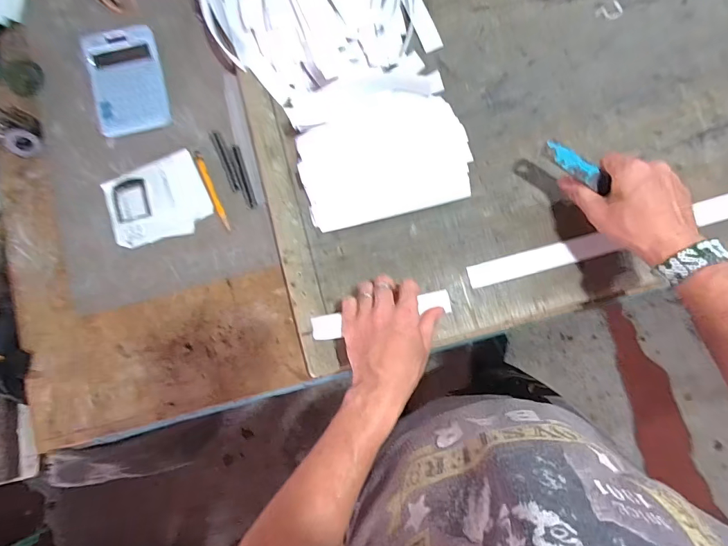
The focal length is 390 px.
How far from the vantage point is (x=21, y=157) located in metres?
0.54

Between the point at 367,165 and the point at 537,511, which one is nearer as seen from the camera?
the point at 537,511

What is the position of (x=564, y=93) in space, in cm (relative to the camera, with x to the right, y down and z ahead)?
(25.6, -22.8, 49.7)

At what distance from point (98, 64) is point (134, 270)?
0.943 ft

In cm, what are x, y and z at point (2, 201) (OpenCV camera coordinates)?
(-50.5, -9.9, 54.6)

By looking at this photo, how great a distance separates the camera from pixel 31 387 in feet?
1.70

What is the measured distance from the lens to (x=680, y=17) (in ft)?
1.65

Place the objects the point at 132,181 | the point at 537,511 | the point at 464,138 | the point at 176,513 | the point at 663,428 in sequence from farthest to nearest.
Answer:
1. the point at 176,513
2. the point at 663,428
3. the point at 132,181
4. the point at 464,138
5. the point at 537,511

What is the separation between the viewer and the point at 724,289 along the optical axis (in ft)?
1.04

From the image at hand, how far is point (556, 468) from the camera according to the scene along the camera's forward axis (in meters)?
0.24

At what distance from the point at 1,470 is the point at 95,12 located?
656mm

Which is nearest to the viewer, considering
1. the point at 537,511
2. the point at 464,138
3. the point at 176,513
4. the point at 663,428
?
the point at 537,511

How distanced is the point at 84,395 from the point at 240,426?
88.4 cm

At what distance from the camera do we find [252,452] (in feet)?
4.15

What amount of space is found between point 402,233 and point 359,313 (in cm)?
12.6

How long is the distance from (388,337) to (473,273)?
154 mm

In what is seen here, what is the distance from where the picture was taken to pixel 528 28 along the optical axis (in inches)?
19.97

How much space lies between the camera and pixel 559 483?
22.8cm

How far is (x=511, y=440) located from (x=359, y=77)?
0.44 metres

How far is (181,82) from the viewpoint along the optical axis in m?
0.55

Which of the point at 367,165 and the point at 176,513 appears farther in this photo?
the point at 176,513

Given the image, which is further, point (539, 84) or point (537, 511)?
point (539, 84)

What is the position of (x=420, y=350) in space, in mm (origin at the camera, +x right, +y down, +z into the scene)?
(58, 79, 402)
